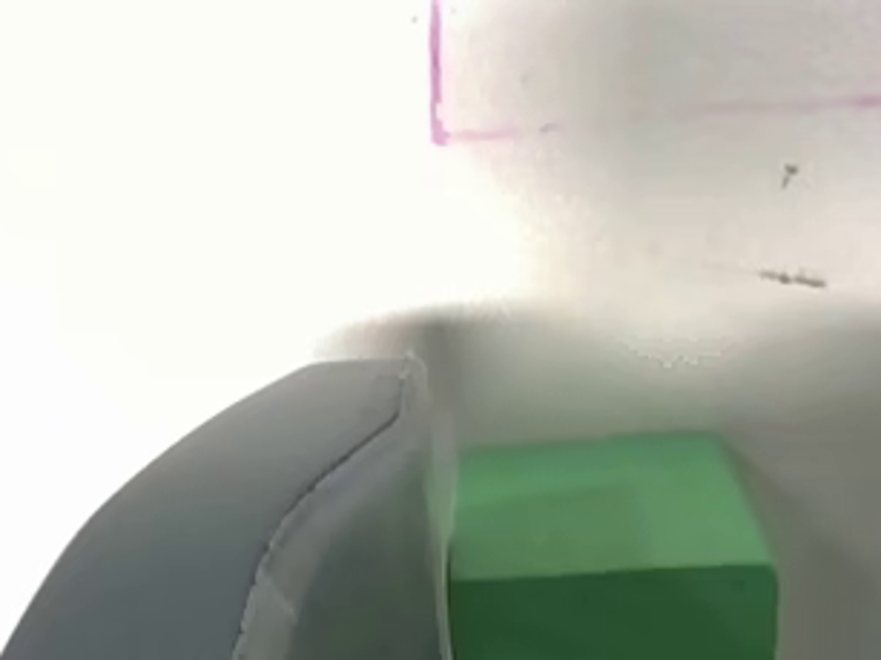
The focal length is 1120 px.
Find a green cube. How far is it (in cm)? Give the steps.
Pixel: (612, 624)
Endpoints: (451, 621), (776, 621)
Size in the image = 776 - 451 = 325 px
Actual size: about 3.7 cm
Depth = focal length * actual size / size in the image = 1120 * 3.7 / 325 = 12.8 cm
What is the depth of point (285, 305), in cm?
16.4
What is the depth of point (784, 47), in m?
0.144
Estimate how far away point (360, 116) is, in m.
0.151
